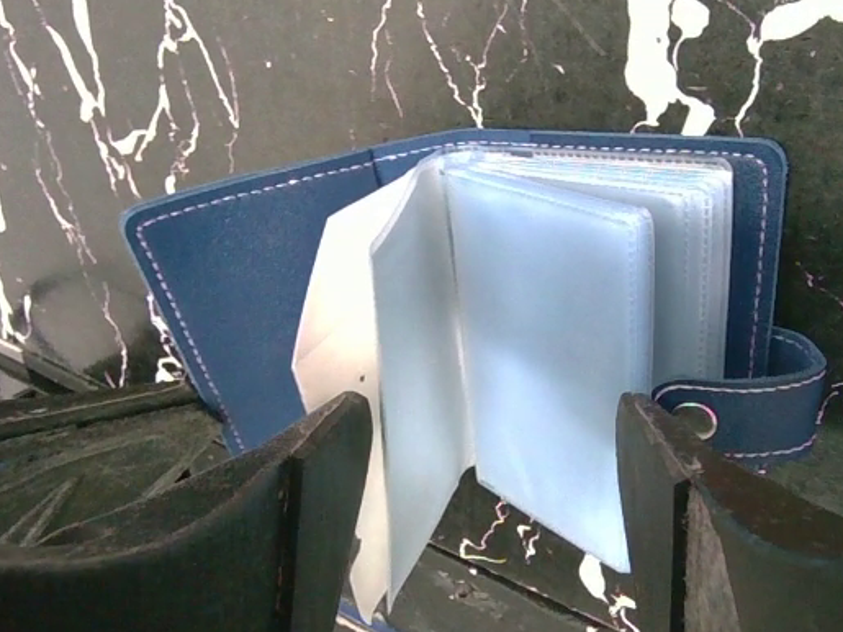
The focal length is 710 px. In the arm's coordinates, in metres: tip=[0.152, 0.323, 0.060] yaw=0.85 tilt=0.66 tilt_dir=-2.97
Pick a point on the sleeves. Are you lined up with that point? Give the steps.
Sleeves: at (550, 334)
Where the gripper would land, going straight down: (538, 362)
Error right in the picture ≈ 0.003 m
Error up in the picture ≈ 0.008 m
Picture right, in the arm's axes = (cos(yaw), sin(yaw)) = (cos(0.85), sin(0.85)) = (0.660, 0.751)
Picture up, in the arm's axes = (-sin(yaw), cos(yaw)) = (-0.751, 0.660)
Move = error right × picture right + error up × picture up = 0.003 × (0.660, 0.751) + 0.008 × (-0.751, 0.660) = (-0.004, 0.008) m
Target = tip + move = (0.152, 0.323) + (-0.004, 0.008) = (0.148, 0.331) m
Length of the move = √((-0.004)² + 0.008²) = 0.009 m
Lined up (within 0.02 m)? 0.009 < 0.02, so yes
